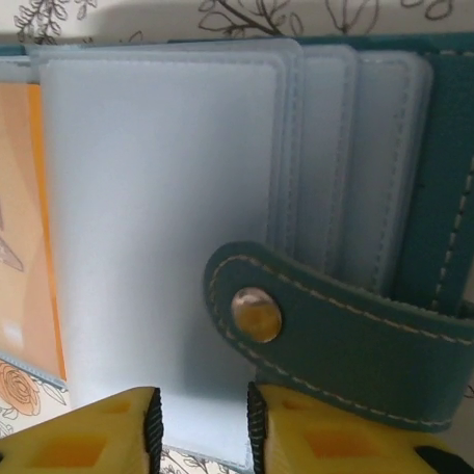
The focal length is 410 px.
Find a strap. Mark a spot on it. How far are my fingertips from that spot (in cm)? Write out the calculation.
Where the fingertips would meet: at (205, 403), depth ≈ 9.3 cm
Strap: at (388, 361), depth ≈ 6.3 cm
Forward = object depth − fingertip depth = 6.3 − 9.3 = -3.0 cm
Right of the fingertips ≈ 2.8 cm
Down from the fingertips ≈ -1.8 cm
Distance = √(forward² + right² + down²) = √((-3.0)² + 2.8² + (-1.8)²) = 4.5 cm
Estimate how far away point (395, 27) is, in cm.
6.4
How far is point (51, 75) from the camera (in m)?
0.08
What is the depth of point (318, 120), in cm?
6.4
